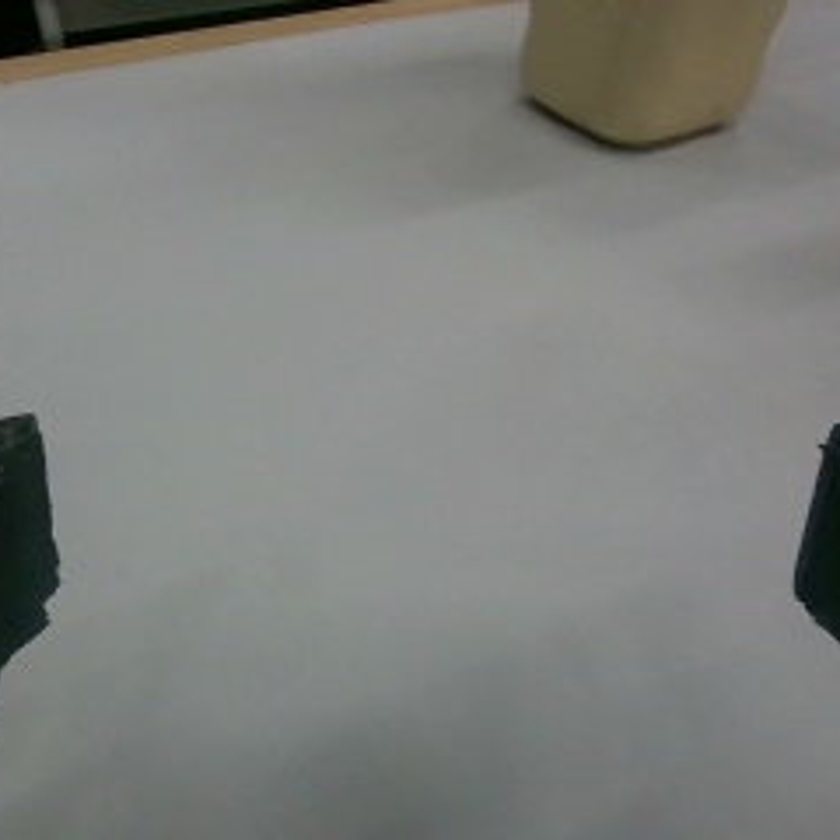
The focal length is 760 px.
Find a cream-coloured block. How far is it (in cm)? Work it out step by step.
Pixel: (638, 64)
Edges: (523, 73), (757, 73)
Apparent size = 757 − 523 = 234 px
True size ≈ 9.7 cm
Distance from the camera = focal length × true size ÷ apparent size = 760 × 9.7 ÷ 234 = 31.5 cm
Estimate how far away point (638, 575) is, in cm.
17.0
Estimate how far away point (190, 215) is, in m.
0.281
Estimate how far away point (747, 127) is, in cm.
33.9
